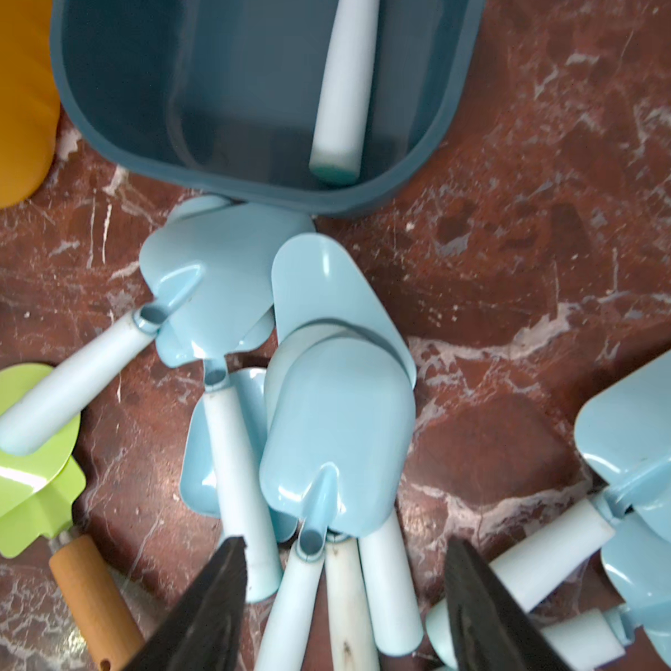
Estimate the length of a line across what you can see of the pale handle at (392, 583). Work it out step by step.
Real span ≈ 2.4 cm
Opposite edges: (365, 589), (412, 580)
Span in pixels = √((412 - 365)² + (589 - 580)²) = 48 px
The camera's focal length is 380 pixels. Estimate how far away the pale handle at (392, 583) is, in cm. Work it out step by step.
Depth = focal length × real span / span in pixels = 380 × 2.4 / 48 = 19.0 cm
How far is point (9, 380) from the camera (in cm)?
23.4
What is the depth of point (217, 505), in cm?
21.6
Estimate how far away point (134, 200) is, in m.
0.22
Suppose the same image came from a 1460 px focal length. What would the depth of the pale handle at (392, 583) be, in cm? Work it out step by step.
Depth = focal length × real span / span in pixels = 1460 × 2.4 / 48 = 73.0 cm
